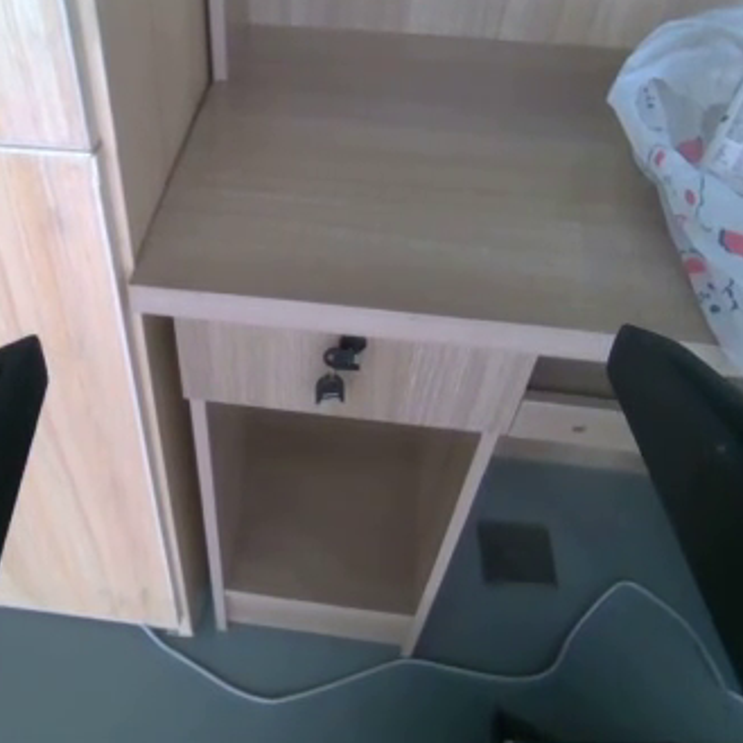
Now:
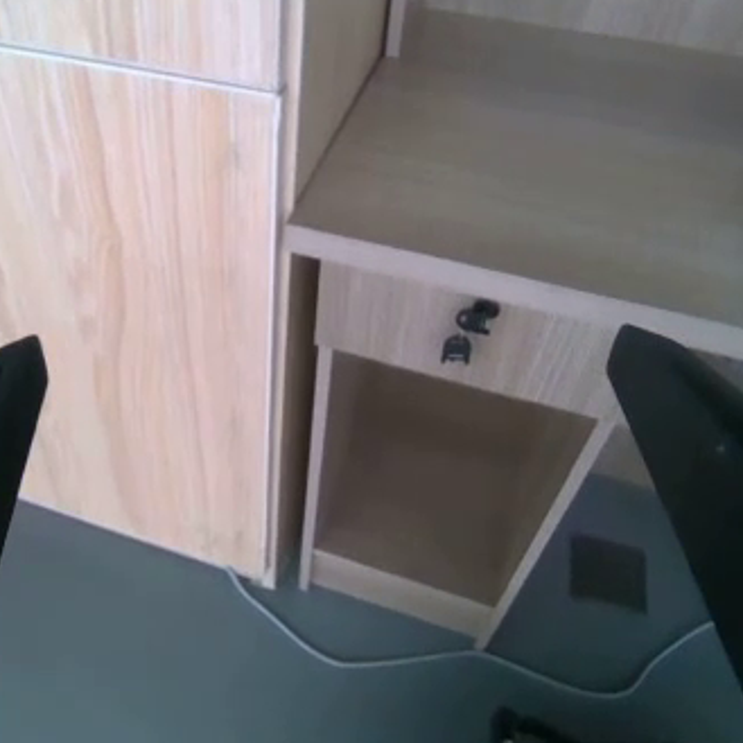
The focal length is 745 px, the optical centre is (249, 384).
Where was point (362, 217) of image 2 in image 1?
[209, 265]
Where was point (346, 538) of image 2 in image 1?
[256, 575]
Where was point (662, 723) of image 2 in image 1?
[586, 695]
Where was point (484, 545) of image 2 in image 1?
[394, 553]
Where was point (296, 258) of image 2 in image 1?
[148, 318]
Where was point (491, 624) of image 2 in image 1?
[413, 631]
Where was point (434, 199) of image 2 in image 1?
[283, 234]
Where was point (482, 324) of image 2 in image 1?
[350, 360]
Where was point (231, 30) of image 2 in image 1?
[25, 90]
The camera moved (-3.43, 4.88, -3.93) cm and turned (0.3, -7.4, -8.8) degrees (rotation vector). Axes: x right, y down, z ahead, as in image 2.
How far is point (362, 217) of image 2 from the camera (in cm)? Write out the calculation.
Same point in image 1: (209, 265)
Lens distortion: small
Without the rotation = (209, 265) rotated by (-0.3, 7.4, 8.8) degrees = (323, 271)
Shift in y = 271 - 217 = 54 px
Pixels from centre = 271 - 384 = -113 px
Depth = (focal length · move down - pixels from centre · move ahead) / shift = (745 · 4.88 - (-113) · (-3.93)) / 54 = (3635.6 - 444.09) / 54 = 3191.51 / 54 = 59.1 cm
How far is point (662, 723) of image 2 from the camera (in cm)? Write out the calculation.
Same point in image 1: (586, 695)
Lens distortion: small
Without the rotation = (586, 695) rotated by (-0.3, 7.4, 8.8) degrees = (653, 779)
Shift in y = 779 - 723 = 56 px
Pixels from centre = 779 - 384 = 395 px
Depth = (focal length · move down - pixels from centre · move ahead) / shift = (745 · 4.88 - 395 · (-3.93)) / 56 = (3635.6 - (-1552.35)) / 56 = 5187.95 / 56 = 92.6 cm
